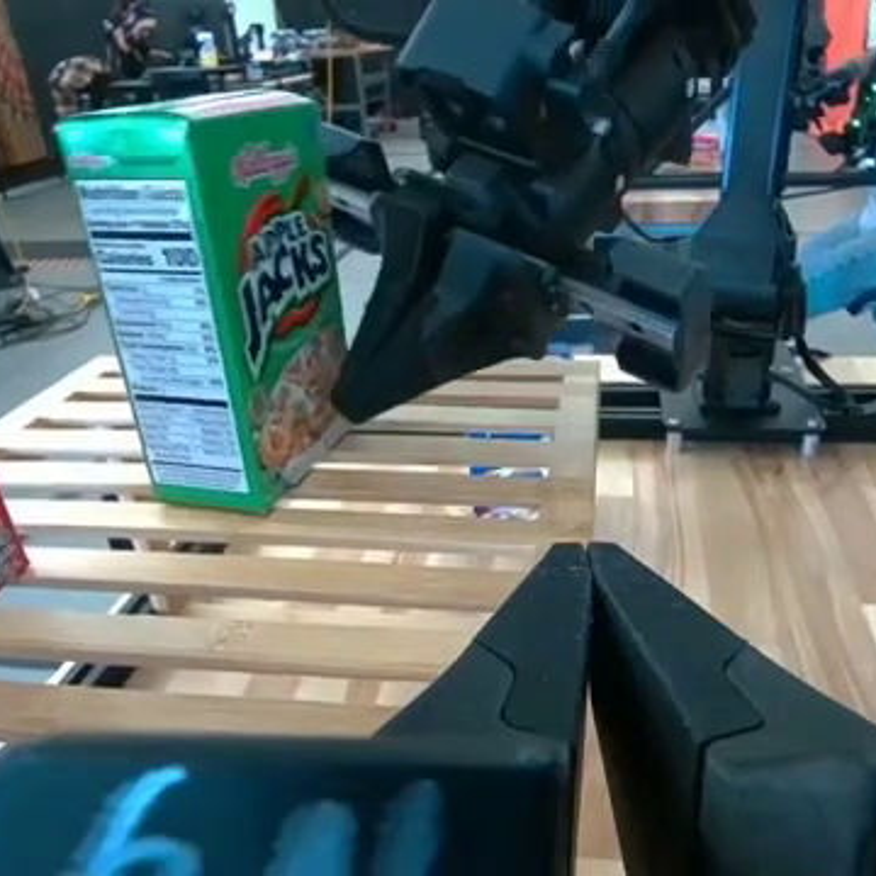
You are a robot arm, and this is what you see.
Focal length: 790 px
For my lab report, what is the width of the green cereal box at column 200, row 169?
73 millimeters
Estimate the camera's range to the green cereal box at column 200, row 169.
213 millimeters
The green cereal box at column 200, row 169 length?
123 millimeters
